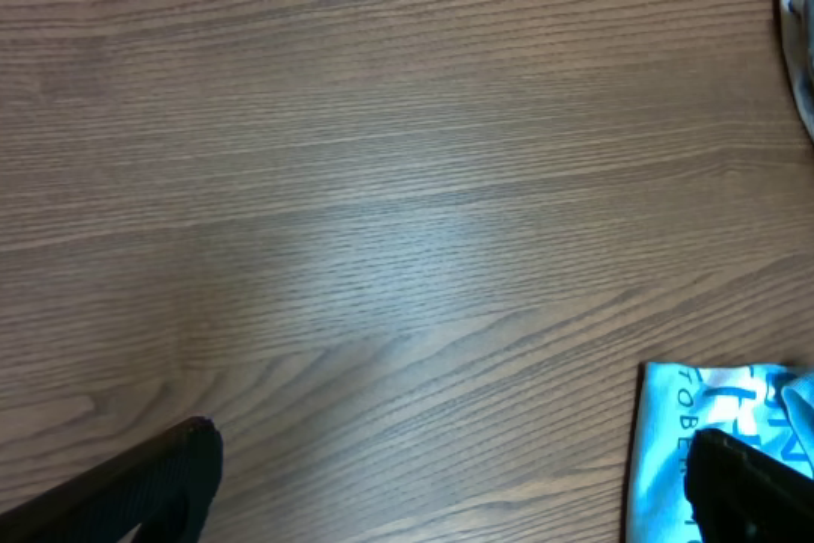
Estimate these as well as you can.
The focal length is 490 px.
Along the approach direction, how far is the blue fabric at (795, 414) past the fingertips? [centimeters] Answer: 21.5 cm
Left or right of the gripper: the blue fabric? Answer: right
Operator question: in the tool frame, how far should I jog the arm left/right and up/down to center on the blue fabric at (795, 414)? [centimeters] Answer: right: 25.8 cm, down: 18.7 cm
